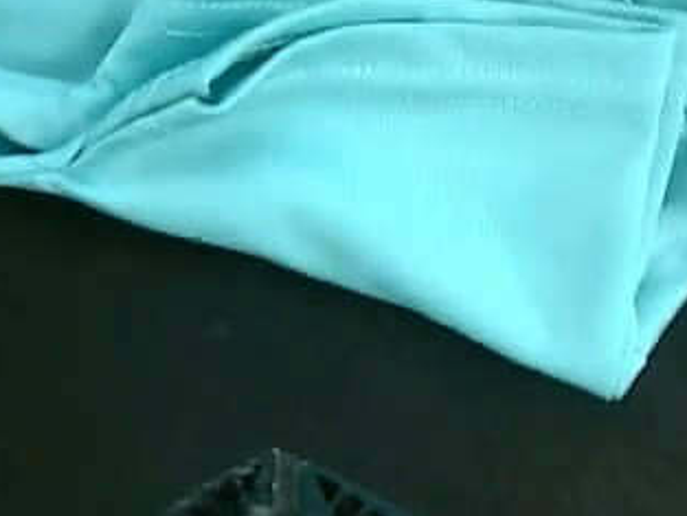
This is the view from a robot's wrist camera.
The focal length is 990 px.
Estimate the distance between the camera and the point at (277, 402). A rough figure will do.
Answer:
~250 millimetres
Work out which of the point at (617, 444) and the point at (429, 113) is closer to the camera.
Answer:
The point at (429, 113)
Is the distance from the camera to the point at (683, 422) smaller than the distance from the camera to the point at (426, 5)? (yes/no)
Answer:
No
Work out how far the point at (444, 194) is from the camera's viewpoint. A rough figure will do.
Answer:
~220 millimetres
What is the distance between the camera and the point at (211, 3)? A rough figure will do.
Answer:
~220 millimetres
